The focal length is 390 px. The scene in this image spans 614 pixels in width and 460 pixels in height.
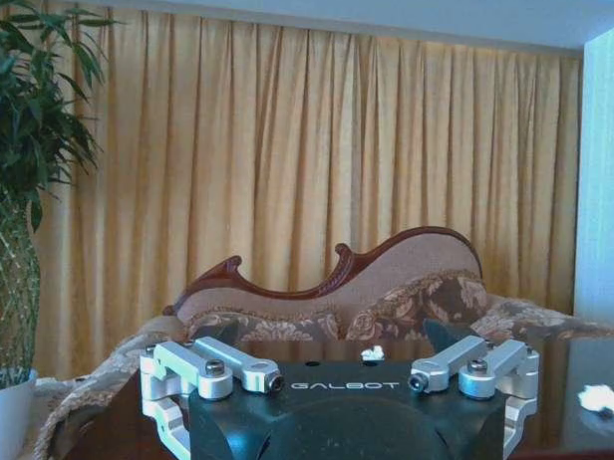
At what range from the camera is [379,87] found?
267.6 centimetres

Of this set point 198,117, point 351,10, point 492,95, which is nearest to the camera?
point 351,10

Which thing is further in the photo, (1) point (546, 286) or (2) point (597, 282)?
(1) point (546, 286)

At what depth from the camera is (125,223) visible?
2.44m

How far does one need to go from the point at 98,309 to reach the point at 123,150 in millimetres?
979

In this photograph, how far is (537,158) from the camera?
286.8cm

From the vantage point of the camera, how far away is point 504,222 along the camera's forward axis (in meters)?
2.81

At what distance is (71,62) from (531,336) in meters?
2.82

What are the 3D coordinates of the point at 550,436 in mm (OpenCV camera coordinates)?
(320, 272, 503)

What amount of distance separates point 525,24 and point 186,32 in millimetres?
2042

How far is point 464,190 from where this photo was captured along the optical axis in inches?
108.71

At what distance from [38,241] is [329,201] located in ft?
5.83

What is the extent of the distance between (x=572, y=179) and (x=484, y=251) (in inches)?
33.79

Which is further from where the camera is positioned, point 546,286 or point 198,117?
point 546,286

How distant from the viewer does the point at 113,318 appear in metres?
2.42

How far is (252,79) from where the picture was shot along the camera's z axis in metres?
2.54

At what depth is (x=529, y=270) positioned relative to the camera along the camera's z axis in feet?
9.38

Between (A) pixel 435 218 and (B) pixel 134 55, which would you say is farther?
(A) pixel 435 218

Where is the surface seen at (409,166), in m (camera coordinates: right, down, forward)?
(0.711, -0.440, 2.731)

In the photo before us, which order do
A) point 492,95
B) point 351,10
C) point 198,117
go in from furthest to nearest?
1. point 492,95
2. point 198,117
3. point 351,10

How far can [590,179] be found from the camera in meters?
2.35

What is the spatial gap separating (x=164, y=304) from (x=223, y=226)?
2.008 feet

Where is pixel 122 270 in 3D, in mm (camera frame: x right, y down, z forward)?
(-1149, 252, 2447)
